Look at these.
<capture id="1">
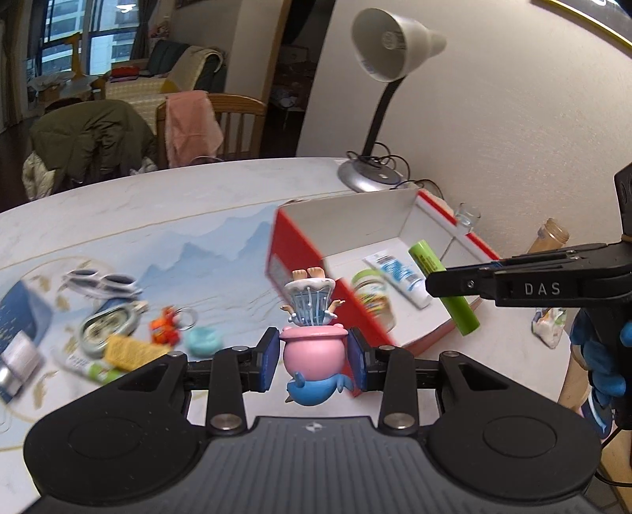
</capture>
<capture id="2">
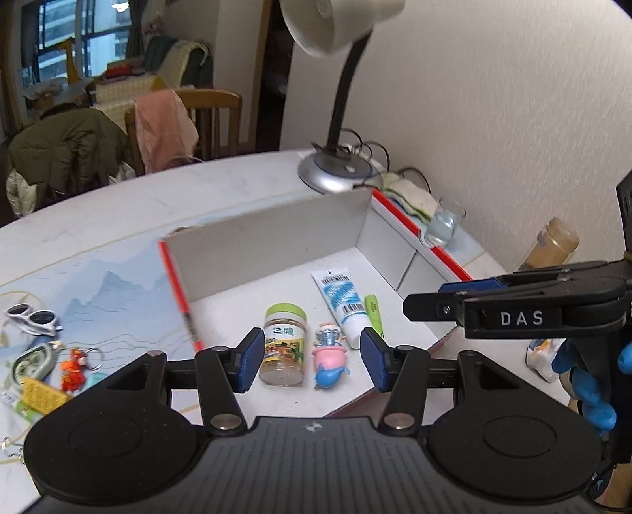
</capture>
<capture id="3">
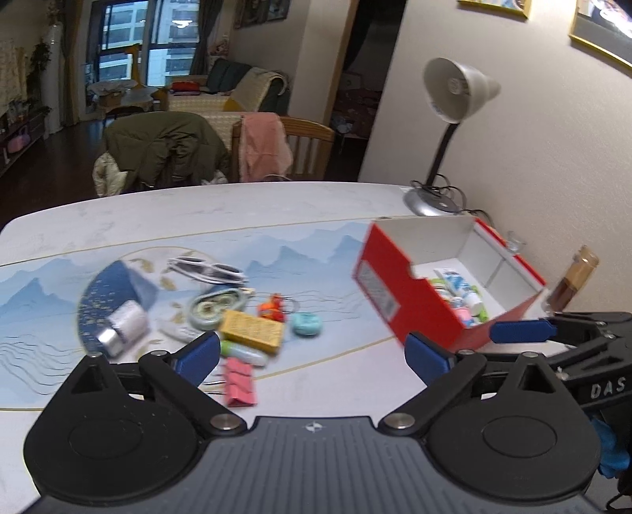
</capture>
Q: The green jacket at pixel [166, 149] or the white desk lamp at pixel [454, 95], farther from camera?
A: the green jacket
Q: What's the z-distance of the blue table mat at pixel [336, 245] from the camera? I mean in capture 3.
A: 56.1 cm
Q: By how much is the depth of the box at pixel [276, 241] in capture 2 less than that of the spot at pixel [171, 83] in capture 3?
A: 293.5 cm
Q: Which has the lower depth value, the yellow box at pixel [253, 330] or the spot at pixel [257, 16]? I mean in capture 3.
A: the yellow box at pixel [253, 330]
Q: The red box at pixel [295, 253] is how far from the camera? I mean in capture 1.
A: 33.6 cm
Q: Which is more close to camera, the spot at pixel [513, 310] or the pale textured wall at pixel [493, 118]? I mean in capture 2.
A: the spot at pixel [513, 310]
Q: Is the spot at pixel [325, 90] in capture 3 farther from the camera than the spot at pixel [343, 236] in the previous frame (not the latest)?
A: yes
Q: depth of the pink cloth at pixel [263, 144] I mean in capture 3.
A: 115.9 cm
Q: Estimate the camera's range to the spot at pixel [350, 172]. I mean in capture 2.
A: 58.7 cm
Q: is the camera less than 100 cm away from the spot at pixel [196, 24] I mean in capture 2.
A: no
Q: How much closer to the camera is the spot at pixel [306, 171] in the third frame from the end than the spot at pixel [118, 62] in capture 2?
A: 212.3 cm
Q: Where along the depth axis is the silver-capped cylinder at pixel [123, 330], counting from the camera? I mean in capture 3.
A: 29.1 cm
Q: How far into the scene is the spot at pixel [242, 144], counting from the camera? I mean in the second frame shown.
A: 221.7 cm
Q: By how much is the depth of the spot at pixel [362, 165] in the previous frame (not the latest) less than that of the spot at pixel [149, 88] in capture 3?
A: 259.4 cm
